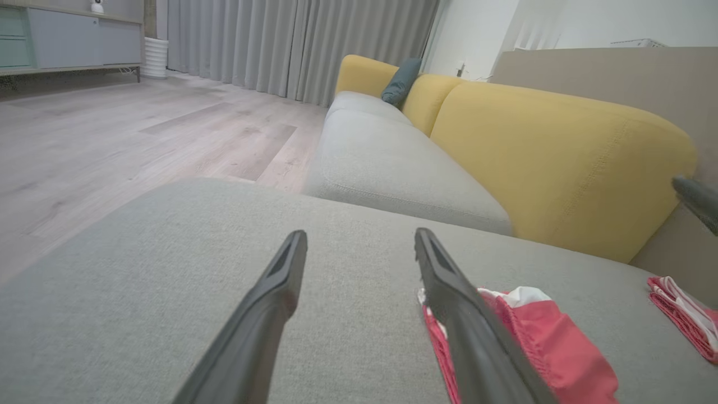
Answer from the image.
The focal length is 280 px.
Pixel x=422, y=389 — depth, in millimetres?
Roughly 215 millimetres
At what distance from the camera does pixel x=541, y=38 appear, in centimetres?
Roughly 158.1 centimetres
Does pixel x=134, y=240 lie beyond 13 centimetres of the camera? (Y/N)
Y
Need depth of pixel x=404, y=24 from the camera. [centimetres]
Roughly 321.3 centimetres
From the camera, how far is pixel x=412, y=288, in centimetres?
Roughly 30.8 centimetres
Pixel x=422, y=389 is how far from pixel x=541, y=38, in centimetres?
Roughly 208.7 centimetres
